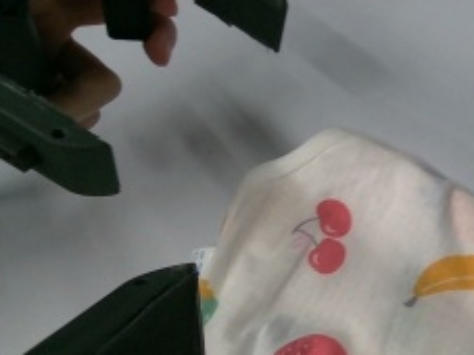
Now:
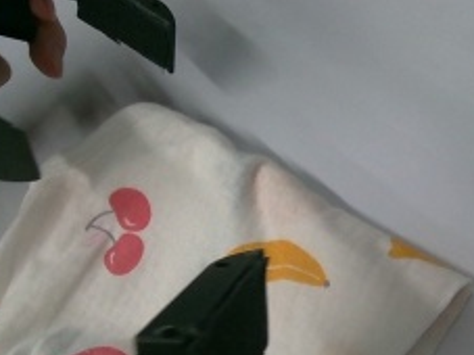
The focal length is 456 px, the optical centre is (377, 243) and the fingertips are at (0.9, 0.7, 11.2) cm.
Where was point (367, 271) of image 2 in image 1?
out of view
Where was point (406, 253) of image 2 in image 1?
out of view
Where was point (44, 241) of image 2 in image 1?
[255, 240]
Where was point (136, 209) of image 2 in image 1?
[338, 218]
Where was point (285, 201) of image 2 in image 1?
out of view
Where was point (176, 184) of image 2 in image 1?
[377, 200]
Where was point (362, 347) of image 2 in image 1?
out of view
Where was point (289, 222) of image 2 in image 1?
out of view
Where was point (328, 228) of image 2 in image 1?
out of view
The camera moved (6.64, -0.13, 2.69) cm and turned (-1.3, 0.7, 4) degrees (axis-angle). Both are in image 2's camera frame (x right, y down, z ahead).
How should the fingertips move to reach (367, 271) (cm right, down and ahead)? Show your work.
Same point in image 1: out of view, so can't triangulate
Depth ≈ 12.7 cm
Right of the camera = (x - centre x) · depth / focal length = (367 - 377) · 12.7 / 456 = -0.3 cm
Down from the camera = (y - centre y) · depth / focal length = (271 - 243) · 12.7 / 456 = 0.8 cm
Offset = (right, down, depth) - fingertips = (-0.3, 0.8, 12.7) - (0.9, 0.7, 11.2) = (-1.2, 0.1, 1.5) cm
Would closing now pinch that exact spot? maybe
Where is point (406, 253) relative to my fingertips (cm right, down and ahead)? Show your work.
Same point in image 1: out of view, so can't triangulate
Depth ≈ 12.9 cm
Right of the camera = (x - centre x) · depth / focal length = (406 - 377) · 12.9 / 456 = 0.8 cm
Down from the camera = (y - centre y) · depth / focal length = (253 - 243) · 12.9 / 456 = 0.3 cm
Offset = (right, down, depth) - fingertips = (0.8, 0.3, 12.9) - (0.9, 0.7, 11.2) = (-0.1, -0.4, 1.7) cm
Would closing now pinch that exact spot? no
